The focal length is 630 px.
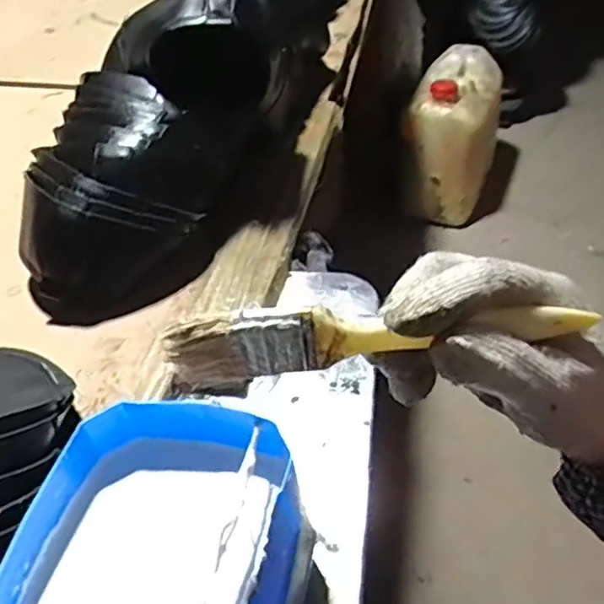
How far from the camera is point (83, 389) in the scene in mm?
540

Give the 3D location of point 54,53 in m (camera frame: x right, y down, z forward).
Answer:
(-0.397, -0.398, 1.012)

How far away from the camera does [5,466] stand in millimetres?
408

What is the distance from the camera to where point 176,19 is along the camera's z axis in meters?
0.610

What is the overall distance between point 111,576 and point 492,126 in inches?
59.41

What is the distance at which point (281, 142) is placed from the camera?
2.469 ft

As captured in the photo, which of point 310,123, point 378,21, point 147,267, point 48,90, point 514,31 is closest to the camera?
point 147,267

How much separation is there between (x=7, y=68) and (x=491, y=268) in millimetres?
991

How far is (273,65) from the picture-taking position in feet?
2.169

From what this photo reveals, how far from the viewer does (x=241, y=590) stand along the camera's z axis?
306 millimetres

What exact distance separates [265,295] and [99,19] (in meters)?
0.760

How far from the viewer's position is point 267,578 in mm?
321

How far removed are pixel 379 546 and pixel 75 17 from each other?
1100 millimetres

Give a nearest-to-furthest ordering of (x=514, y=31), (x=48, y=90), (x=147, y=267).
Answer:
1. (x=147, y=267)
2. (x=48, y=90)
3. (x=514, y=31)

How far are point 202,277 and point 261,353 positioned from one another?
1.236ft

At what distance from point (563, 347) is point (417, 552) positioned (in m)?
1.059

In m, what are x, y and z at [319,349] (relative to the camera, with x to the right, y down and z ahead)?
(0.007, 0.020, 0.269)

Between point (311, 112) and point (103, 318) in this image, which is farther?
point (311, 112)

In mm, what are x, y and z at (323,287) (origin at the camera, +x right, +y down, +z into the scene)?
(22, -15, 643)

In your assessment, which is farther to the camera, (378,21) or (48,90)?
(378,21)

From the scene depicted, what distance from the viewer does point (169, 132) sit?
1.998 feet

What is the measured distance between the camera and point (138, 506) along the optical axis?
0.390 metres

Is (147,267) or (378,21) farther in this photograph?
(378,21)
